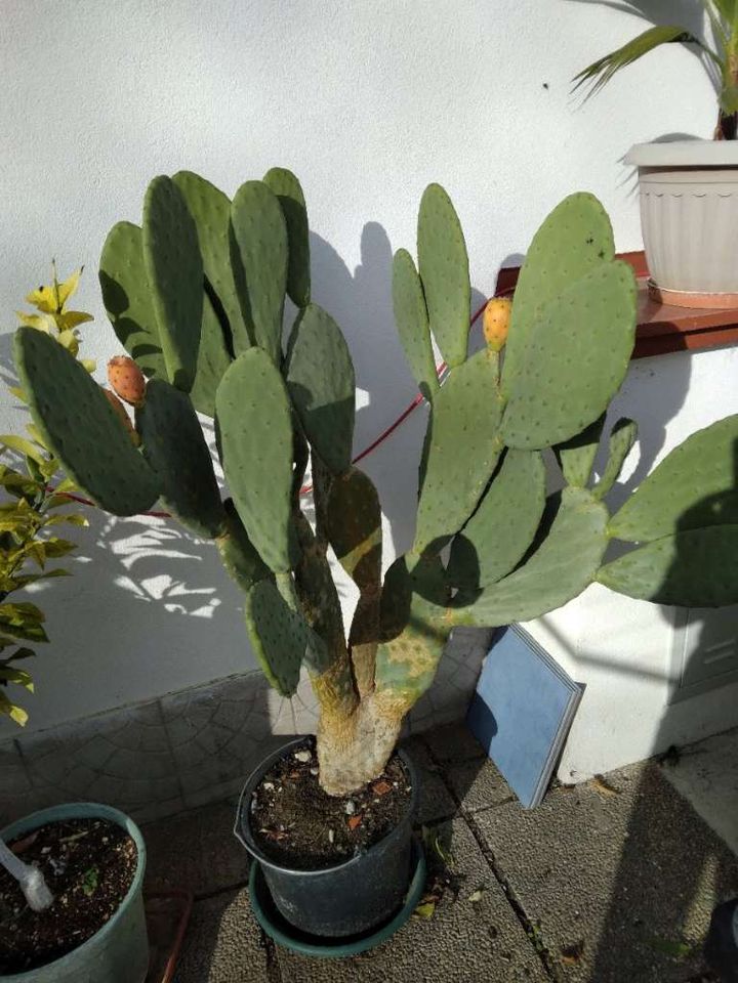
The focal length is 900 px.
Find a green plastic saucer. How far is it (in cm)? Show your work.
Pixel: (321, 942)
Opposite edges: (259, 924), (415, 907)
Span in the image = sqrt((415 - 259)^2 + (924 - 907)^2) = 157 px
Physical span ≈ 28.3 cm
Depth = focal length * physical span / span in the image = 900 * 28.3 / 157 = 162.2 cm
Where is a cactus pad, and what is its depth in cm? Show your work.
Pixel: (258, 452)
Opposite edges: (246, 351), (275, 572)
Span in the image = sqrt((275 - 246)^2 + (572 - 351)^2) = 223 px
Physical span ≈ 28.5 cm
Depth = focal length * physical span / span in the image = 900 * 28.5 / 223 = 115.0 cm
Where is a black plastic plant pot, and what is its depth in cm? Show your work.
Pixel: (342, 883)
Opposite edges: (236, 831), (406, 897)
Span in the image = sqrt((406 - 236)^2 + (897 - 831)^2) = 182 px
Physical span ≈ 31.8 cm
Depth = focal length * physical span / span in the image = 900 * 31.8 / 182 = 157.3 cm
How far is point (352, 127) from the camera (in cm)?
153.6
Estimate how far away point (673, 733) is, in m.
1.962
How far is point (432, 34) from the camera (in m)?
1.530
